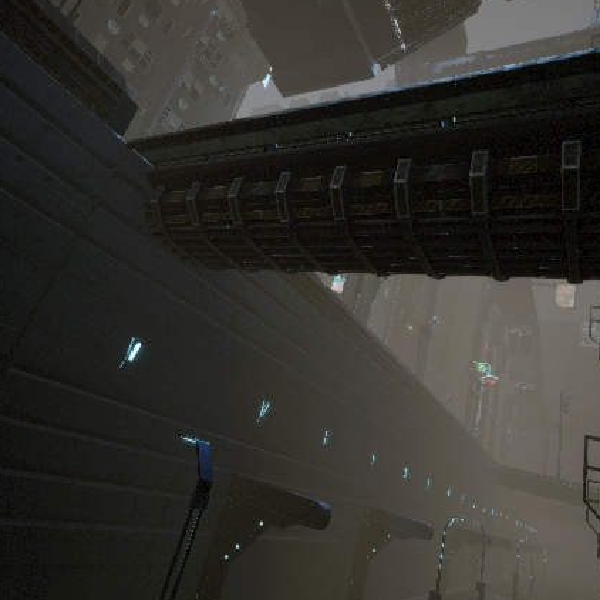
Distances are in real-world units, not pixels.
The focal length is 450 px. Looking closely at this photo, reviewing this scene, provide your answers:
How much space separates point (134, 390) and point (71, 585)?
15.1 feet

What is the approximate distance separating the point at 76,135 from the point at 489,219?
9.36 metres

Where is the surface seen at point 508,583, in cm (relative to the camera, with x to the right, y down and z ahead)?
(2613, 3507, 5995)

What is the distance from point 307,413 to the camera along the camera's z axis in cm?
2046

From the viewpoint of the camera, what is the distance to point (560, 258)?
7.97m

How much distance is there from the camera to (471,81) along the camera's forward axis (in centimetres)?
723

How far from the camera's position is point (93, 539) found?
39.0 feet

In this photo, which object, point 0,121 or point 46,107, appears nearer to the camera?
point 0,121

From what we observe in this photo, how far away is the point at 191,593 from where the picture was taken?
50.0 ft

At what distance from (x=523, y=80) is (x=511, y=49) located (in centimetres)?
3786

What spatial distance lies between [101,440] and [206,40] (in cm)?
2440

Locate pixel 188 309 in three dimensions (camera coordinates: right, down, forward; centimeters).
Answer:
(-334, 22, 1387)

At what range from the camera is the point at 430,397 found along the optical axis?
36.1m

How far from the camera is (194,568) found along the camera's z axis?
600 inches

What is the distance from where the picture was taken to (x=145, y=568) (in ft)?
44.7

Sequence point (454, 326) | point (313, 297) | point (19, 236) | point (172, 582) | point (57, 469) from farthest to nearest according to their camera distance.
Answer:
1. point (454, 326)
2. point (313, 297)
3. point (172, 582)
4. point (57, 469)
5. point (19, 236)

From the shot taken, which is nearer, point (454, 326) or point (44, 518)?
point (44, 518)

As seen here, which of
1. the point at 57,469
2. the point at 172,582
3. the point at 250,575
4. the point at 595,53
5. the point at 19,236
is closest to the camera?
the point at 595,53

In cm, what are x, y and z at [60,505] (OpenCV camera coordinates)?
(-549, 465, 1110)

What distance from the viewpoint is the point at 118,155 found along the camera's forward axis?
11458 millimetres

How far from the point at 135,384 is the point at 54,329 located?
2.85 m

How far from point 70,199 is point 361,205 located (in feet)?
22.4

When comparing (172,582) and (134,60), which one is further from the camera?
(134,60)
